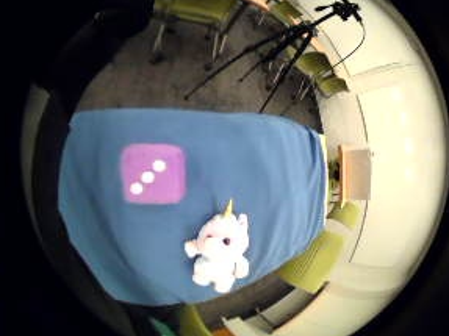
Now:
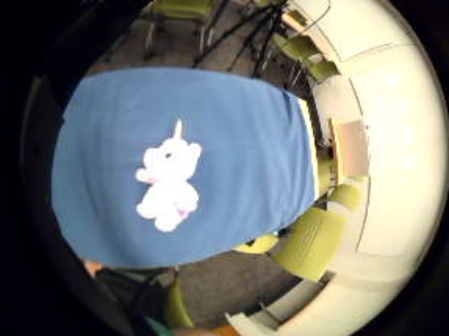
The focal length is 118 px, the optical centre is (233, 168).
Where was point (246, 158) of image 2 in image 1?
[278, 211]
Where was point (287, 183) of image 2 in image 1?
[304, 223]
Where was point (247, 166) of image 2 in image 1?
[278, 218]
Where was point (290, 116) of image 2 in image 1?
[314, 158]
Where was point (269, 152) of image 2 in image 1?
[296, 200]
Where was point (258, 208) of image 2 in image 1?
[281, 249]
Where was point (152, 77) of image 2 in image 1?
[184, 120]
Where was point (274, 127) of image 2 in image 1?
[302, 173]
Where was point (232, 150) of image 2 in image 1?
[268, 207]
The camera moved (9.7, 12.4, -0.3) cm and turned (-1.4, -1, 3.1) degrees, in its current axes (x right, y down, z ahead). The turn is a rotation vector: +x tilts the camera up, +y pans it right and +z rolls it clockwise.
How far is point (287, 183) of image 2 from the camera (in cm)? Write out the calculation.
Same point in image 1: (304, 223)
Lens distortion: too large to triangulate
Depth by eye ≈ 35.4 cm
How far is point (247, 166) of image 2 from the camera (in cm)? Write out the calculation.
Same point in image 1: (278, 218)
Lens distortion: too large to triangulate
Depth by eye ≈ 29.1 cm
